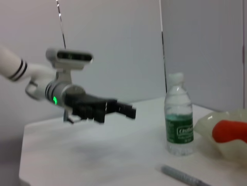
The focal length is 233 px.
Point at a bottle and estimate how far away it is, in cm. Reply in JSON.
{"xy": [178, 120], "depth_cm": 48.7}
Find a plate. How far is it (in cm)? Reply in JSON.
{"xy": [210, 125], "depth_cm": 56.1}
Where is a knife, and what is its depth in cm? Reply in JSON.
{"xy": [181, 176], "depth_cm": 41.3}
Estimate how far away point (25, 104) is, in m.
0.877
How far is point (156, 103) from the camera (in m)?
0.944
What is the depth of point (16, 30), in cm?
82.4
